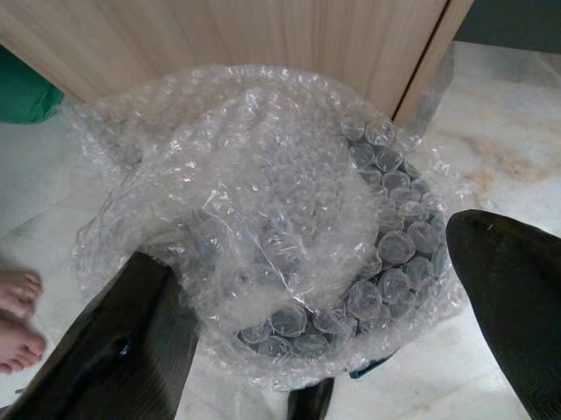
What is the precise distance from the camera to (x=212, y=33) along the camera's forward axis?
36.1cm

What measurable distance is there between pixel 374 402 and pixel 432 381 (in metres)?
0.109

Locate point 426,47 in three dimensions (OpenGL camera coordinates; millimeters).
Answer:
(130, 145, -321)

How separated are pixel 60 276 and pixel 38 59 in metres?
0.444

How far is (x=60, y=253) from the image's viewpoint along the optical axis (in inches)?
29.85

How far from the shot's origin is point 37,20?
40.4 cm

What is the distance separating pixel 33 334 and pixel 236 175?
0.808 metres

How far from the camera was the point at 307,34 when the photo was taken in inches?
13.21

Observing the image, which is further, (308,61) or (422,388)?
(422,388)

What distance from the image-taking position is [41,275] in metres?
0.748

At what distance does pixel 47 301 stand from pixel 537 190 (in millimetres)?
1008

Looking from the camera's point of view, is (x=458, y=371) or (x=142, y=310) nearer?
(x=142, y=310)

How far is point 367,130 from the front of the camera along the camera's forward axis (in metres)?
0.199

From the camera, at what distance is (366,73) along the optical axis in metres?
0.376

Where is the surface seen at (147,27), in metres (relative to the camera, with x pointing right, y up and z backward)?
(-0.142, 0.191, -0.374)

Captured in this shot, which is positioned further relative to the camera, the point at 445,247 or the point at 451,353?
the point at 451,353

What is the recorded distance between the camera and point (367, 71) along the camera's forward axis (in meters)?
0.372
